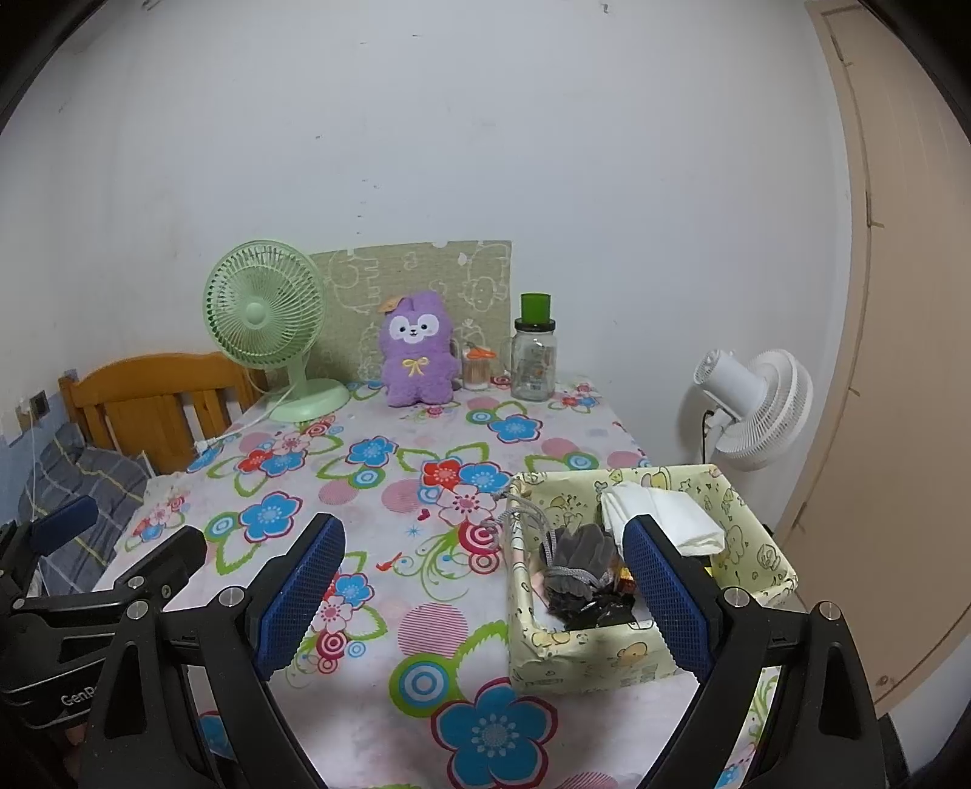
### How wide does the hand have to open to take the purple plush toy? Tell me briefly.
Roughly 12.0 centimetres.

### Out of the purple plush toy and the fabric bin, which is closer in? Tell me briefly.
The closer one is the fabric bin.

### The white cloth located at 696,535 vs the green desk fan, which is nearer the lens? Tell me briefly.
It's the white cloth.

